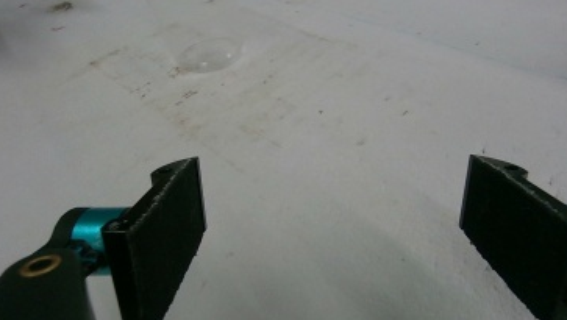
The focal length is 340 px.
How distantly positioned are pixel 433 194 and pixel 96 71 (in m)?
0.23

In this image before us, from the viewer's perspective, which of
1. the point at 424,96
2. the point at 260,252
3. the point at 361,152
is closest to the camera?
the point at 260,252

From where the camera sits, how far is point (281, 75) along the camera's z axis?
0.21 meters

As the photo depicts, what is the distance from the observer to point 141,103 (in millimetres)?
209

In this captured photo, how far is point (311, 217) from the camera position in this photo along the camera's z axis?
0.453 feet

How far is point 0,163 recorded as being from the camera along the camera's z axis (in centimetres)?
18.5

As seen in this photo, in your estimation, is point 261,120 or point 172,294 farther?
point 261,120

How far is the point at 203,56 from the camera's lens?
240 millimetres

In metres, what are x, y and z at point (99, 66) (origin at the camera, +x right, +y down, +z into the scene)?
(-0.132, -0.067, 0.248)

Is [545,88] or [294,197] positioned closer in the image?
[294,197]

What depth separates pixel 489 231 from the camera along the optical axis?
85mm

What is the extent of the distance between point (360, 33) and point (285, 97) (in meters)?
0.09

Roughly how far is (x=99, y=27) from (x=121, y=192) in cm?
20.5

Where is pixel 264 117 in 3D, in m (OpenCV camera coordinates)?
(-0.010, -0.023, 0.186)

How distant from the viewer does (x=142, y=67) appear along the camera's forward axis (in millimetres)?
239

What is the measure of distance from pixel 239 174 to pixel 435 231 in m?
0.09

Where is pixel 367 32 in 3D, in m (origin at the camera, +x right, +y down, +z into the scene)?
(0.060, -0.091, 0.238)

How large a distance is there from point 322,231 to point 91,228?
8.3cm

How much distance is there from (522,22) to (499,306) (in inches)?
8.10

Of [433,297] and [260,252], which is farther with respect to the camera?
[260,252]

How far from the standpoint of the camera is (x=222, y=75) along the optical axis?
0.22 m

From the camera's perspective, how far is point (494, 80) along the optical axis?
184 mm

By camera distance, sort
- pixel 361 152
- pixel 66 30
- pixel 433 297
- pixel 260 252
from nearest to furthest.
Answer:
pixel 433 297 → pixel 260 252 → pixel 361 152 → pixel 66 30
